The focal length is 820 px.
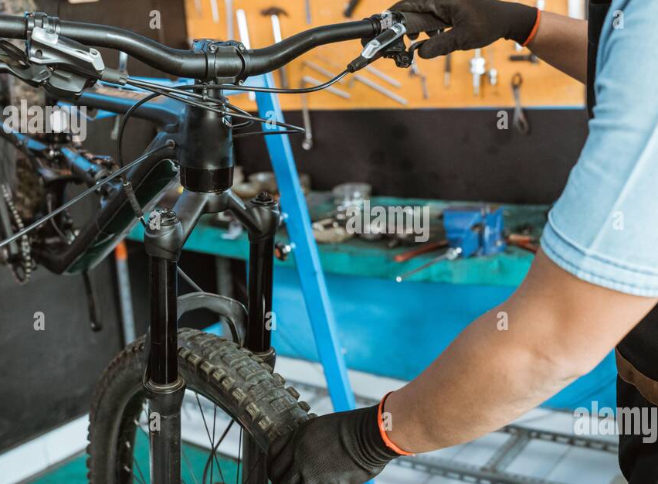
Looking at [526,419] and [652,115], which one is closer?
[652,115]

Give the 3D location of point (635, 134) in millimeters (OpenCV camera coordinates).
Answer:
(247, -86, 646)

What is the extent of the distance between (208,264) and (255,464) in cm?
226

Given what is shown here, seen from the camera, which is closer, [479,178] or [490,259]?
[490,259]

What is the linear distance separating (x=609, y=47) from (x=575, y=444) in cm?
221

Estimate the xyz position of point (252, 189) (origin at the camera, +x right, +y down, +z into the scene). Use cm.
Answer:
(-28, -19, 304)

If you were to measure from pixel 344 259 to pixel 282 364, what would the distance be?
1119mm

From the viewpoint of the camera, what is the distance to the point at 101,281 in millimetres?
3145

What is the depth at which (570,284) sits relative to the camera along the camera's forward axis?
0.68 m

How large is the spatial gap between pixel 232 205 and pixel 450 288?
181 cm

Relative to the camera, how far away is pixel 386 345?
127 inches

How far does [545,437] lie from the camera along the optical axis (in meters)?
2.72

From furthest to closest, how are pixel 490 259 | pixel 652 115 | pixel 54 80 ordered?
pixel 490 259 > pixel 54 80 > pixel 652 115

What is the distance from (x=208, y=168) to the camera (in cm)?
111

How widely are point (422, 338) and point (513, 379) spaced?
239 centimetres

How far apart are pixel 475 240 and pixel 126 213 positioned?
1.23 m

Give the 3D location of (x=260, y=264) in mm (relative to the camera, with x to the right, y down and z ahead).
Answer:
(-112, 37, 1367)

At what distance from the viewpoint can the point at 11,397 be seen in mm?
2895

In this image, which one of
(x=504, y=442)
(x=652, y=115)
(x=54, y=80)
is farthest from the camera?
(x=504, y=442)

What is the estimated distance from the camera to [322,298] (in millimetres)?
1960

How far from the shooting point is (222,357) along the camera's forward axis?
124 cm

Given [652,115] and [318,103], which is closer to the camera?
[652,115]

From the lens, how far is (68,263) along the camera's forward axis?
1.65 m
